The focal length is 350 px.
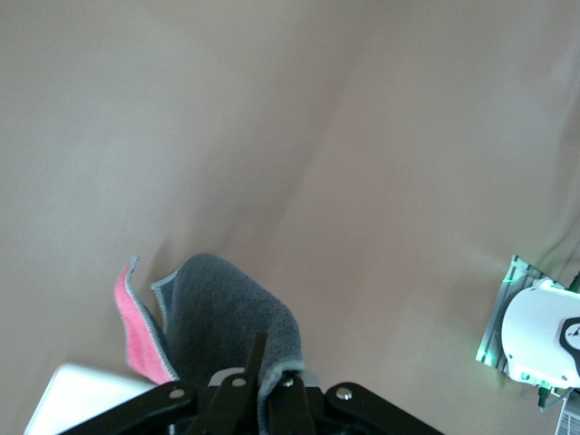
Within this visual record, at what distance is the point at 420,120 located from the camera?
53.6 cm

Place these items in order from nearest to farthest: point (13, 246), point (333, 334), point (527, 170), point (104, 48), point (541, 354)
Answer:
point (13, 246)
point (104, 48)
point (333, 334)
point (541, 354)
point (527, 170)

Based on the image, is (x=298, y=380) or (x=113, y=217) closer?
(x=298, y=380)

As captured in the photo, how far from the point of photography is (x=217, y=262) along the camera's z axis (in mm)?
344

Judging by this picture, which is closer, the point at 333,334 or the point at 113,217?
the point at 113,217

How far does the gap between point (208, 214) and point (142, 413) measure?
329 millimetres

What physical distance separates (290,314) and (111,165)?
307 millimetres

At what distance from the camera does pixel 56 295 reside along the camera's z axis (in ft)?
1.18

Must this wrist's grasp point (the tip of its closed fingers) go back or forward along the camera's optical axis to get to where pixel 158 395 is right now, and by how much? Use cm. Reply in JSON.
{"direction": "back", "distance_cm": 5.6}

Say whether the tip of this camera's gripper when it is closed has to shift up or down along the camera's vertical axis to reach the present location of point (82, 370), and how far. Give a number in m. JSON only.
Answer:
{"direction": "down", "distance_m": 0.093}

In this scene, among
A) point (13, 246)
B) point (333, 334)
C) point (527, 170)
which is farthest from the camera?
point (527, 170)

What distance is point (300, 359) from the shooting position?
0.423 ft

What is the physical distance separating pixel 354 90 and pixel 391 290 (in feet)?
0.96

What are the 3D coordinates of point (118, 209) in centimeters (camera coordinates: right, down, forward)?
(-19.0, -1.3, 38.0)

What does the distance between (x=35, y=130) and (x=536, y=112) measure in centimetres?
76.8

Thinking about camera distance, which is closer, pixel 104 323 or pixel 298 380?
pixel 298 380

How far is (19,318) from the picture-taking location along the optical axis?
0.35m

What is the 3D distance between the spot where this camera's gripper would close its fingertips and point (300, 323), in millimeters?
307

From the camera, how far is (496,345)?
1.970 ft

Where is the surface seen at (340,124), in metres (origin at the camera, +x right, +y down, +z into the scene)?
(0.065, -0.133, 0.483)

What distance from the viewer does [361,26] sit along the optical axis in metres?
0.50

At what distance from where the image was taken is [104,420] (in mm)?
96

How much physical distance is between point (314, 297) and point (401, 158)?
24.2 centimetres

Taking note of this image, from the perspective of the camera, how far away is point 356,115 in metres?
0.49

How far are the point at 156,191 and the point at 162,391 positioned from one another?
31.9 cm

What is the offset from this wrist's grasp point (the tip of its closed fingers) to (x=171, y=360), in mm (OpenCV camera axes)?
(-73, 33, 76)

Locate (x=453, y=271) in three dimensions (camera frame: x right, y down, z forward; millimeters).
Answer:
(258, 80, 561)
